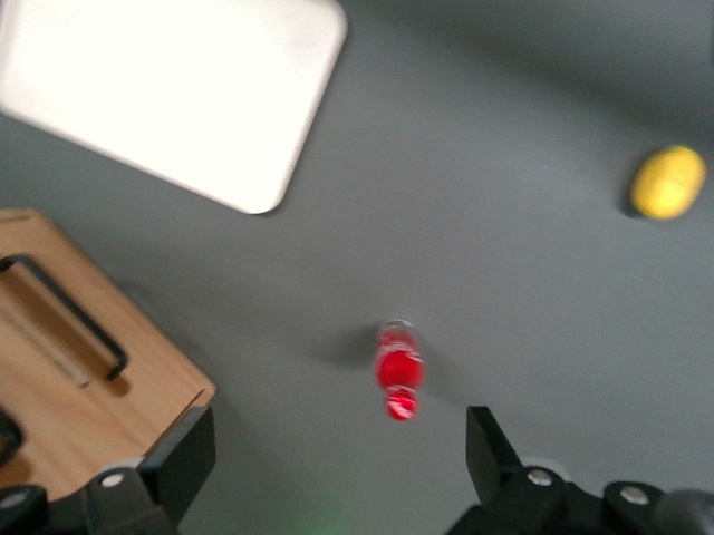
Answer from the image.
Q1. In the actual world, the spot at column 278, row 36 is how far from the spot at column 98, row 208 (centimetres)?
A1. About 32.1 centimetres, straight-line.

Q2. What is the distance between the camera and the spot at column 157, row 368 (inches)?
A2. I'd estimate 21.3 inches.

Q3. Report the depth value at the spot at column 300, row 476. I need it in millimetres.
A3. Close to 637 millimetres.

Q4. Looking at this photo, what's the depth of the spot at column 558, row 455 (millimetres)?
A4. Roughly 619 millimetres from the viewpoint.

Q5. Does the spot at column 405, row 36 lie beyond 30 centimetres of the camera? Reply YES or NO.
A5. YES.

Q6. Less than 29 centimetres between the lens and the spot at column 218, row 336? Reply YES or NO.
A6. NO.

